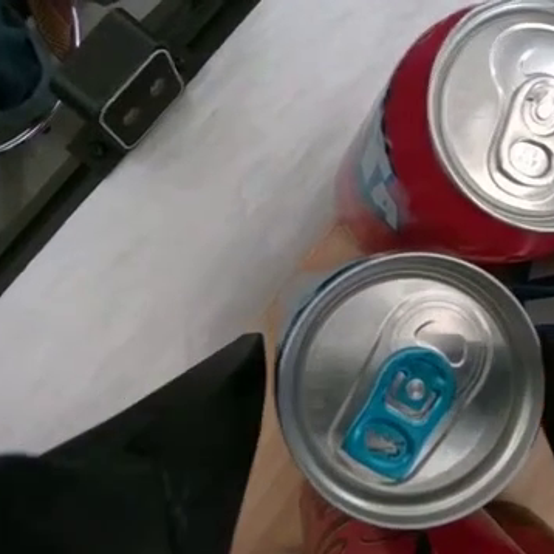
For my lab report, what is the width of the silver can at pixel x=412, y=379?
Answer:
5 cm
